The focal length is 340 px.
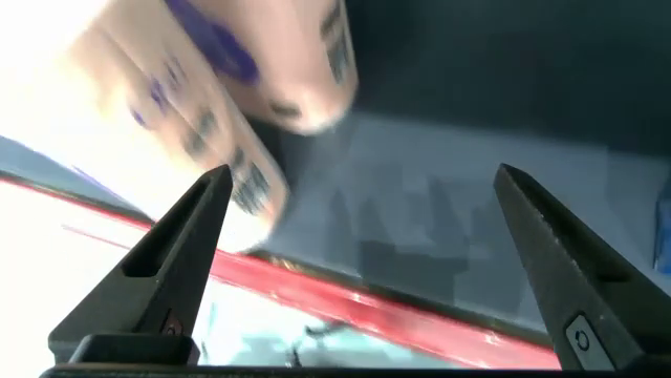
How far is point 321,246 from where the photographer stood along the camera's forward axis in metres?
0.280

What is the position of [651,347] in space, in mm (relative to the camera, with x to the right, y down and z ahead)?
(57, 28, 61)

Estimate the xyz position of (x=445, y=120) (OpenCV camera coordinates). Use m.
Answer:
(0.094, -0.058, 0.292)

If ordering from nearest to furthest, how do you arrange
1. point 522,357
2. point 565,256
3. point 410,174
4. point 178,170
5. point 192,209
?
point 565,256, point 192,209, point 178,170, point 522,357, point 410,174

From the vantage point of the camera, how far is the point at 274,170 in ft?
0.857

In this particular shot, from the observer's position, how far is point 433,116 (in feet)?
0.969

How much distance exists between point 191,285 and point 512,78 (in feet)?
0.967

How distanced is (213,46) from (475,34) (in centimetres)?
22.2

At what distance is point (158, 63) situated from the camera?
0.142m

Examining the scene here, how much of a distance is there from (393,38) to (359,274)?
215 millimetres

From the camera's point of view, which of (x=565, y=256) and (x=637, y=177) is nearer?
(x=565, y=256)

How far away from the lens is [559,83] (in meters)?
0.275

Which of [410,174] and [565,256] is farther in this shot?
[410,174]

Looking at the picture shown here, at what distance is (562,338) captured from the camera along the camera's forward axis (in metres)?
0.084

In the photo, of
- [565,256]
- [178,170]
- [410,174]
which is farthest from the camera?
[410,174]

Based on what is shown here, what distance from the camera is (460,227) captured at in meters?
0.266

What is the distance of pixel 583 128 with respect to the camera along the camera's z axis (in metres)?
0.264

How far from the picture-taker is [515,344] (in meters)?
0.222

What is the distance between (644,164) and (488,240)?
12.4 cm

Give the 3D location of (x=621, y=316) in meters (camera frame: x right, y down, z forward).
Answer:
(0.056, 0.025, 0.066)

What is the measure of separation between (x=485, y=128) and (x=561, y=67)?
78 millimetres

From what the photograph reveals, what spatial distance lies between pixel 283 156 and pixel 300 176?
2.5cm

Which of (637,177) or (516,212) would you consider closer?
(516,212)
